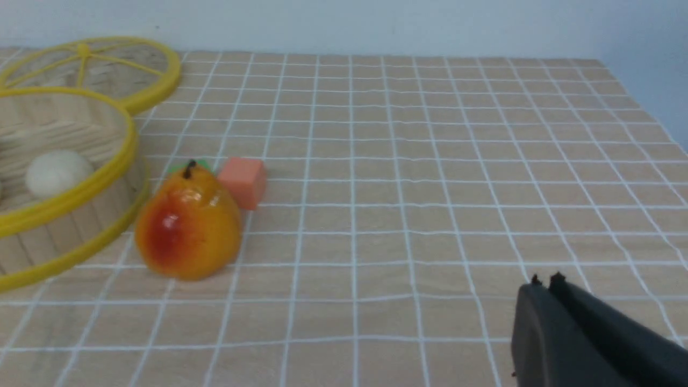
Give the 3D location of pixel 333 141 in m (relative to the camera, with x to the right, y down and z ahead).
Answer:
(-0.024, -0.072, 0.570)

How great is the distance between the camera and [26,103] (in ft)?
1.66

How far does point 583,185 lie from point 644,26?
0.38 m

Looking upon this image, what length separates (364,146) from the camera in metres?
0.56

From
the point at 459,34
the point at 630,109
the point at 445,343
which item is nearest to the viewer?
the point at 445,343

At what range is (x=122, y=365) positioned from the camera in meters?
0.33

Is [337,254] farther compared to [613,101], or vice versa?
[613,101]

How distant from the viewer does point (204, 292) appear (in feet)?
1.26

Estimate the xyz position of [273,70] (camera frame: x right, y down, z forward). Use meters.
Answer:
(-0.119, -0.195, 0.720)

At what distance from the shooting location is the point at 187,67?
72.2 cm

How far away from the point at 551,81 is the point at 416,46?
0.677 feet

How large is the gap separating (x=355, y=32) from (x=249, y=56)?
0.548 ft

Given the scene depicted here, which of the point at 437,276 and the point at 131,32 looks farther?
the point at 131,32

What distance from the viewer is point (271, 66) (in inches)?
28.75

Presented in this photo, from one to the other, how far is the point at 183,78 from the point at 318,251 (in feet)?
1.32

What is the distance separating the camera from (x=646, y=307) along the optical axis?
1.240ft

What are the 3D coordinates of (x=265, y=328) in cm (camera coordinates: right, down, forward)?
(-6.5, 9.2, 35.7)

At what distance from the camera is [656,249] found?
432mm

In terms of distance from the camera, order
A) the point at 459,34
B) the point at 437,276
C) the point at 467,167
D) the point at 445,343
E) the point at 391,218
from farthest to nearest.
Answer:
the point at 459,34 > the point at 467,167 > the point at 391,218 > the point at 437,276 > the point at 445,343

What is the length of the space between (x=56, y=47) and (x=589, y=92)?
30.27 inches

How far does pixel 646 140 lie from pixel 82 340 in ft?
2.00

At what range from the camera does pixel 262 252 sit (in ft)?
1.39

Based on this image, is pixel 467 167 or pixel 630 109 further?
pixel 630 109
